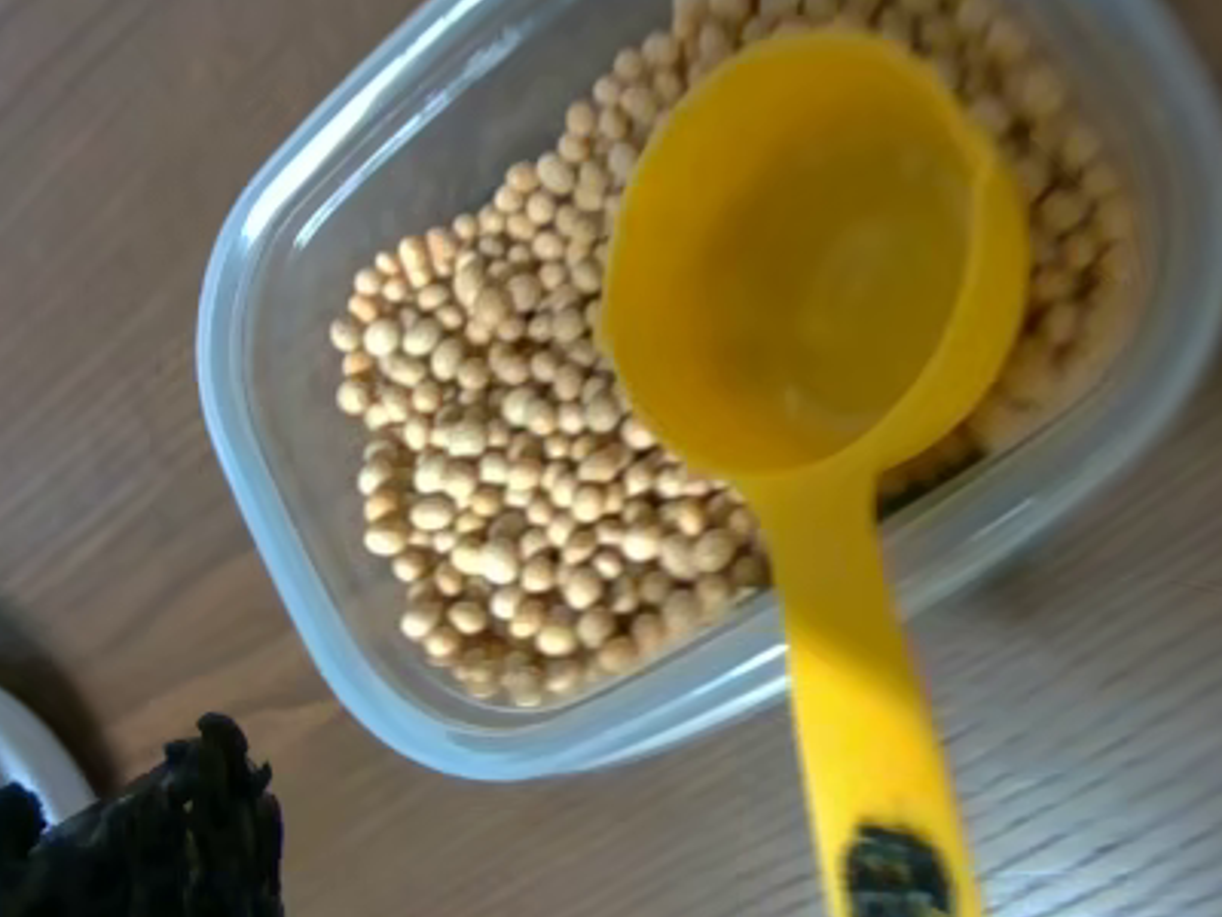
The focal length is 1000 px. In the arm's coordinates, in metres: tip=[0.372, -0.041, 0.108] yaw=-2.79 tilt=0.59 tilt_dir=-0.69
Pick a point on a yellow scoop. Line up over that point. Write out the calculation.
Yellow scoop: pixel (820, 230)
Where the gripper would land: (817, 725)
Error right in the image ≈ -0.006 m
Error up in the image ≈ 0.074 m
Image right, in the arm's axes = (cos(yaw), sin(yaw)) = (cos(-2.79), sin(-2.79)) = (-0.939, -0.344)
Image up, in the arm's axes = (-sin(yaw), cos(yaw)) = (0.344, -0.939)
Move = error right × image right + error up × image up = -0.006 × (-0.939, -0.344) + 0.074 × (0.344, -0.939) = (0.031, -0.067) m
New position = tip + move = (0.372, -0.041) + (0.031, -0.067) = (0.403, -0.108) m
Length of the move = √(0.031² + (-0.067)²) = 0.074 m
Lined up before moving (within 0.02 m)? 0.074 ≥ 0.02, so no
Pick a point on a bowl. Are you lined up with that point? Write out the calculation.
Bowl: pixel (447, 108)
Where the gripper would land: (817, 725)
Error right in the image ≈ -0.068 m
Error up in the image ≈ 0.097 m
Image right, in the arm's axes = (cos(yaw), sin(yaw)) = (cos(-2.79), sin(-2.79)) = (-0.939, -0.344)
Image up, in the arm's axes = (-sin(yaw), cos(yaw)) = (0.344, -0.939)
Move = error right × image right + error up × image up = -0.068 × (-0.939, -0.344) + 0.097 × (0.344, -0.939) = (0.097, -0.068) m
New position = tip + move = (0.372, -0.041) + (0.097, -0.068) = (0.469, -0.109) m
Length of the move = √(0.097² + (-0.068)²) = 0.118 m
Lined up (within 0.02 m)? 0.118 ≥ 0.02, so no
